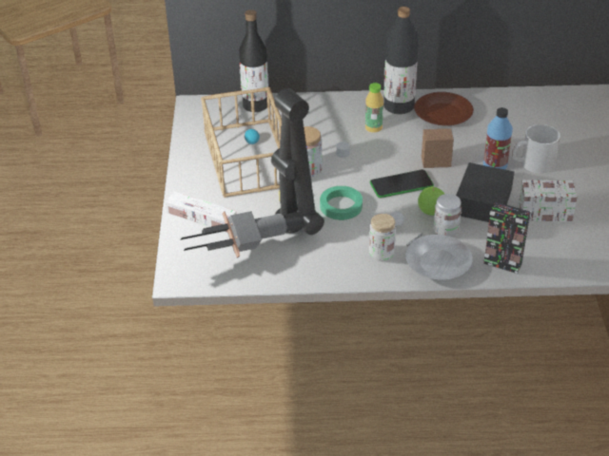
> From the camera, how far is the spot at pixel <448, 276>, in meters?
Around 2.49 m.
> From the camera, how far is the box located at <196, 210>, in meters?
Around 2.65 m.
> From the camera, how far is the spot at pixel <170, 108>, in meters?
Around 4.48 m.
> From the camera, how far is the plate located at <443, 108>, in meters?
Around 3.02 m.
